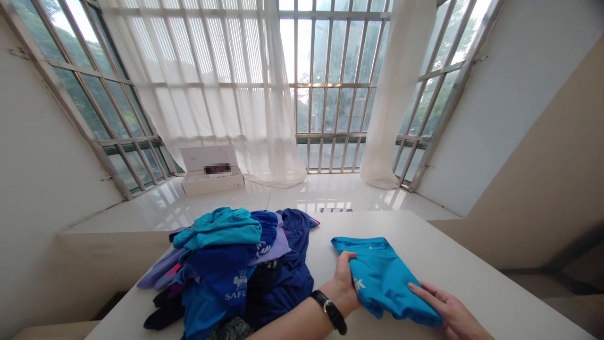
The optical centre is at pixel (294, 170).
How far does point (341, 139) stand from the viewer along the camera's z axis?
114.5cm

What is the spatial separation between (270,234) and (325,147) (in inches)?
37.87

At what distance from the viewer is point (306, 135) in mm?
1114

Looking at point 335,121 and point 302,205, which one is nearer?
point 335,121

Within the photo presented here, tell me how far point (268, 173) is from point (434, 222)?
1.066 meters

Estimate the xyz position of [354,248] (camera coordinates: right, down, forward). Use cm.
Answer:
(16.4, 28.5, 40.0)

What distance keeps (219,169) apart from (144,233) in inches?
24.37

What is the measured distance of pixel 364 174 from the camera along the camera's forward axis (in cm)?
107.6

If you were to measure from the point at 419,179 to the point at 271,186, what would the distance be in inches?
37.84

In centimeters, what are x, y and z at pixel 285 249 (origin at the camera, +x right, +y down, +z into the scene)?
(-2.4, 29.1, 40.3)

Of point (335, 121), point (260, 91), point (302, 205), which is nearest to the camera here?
point (260, 91)

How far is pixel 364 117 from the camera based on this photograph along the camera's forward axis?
1.077 meters

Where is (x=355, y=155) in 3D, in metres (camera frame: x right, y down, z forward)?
(0.523, -0.150, 1.235)

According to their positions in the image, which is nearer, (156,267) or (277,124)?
(156,267)

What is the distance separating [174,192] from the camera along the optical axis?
4.452 feet

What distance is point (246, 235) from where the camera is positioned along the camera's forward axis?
353 millimetres

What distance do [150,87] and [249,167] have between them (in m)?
0.864

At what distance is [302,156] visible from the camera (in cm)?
122.3

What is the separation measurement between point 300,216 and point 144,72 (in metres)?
1.331

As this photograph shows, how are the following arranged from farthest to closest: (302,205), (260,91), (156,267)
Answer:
(302,205)
(260,91)
(156,267)

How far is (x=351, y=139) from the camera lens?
1.173m

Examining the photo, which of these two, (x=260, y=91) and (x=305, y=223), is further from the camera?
(x=260, y=91)

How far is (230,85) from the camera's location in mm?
921
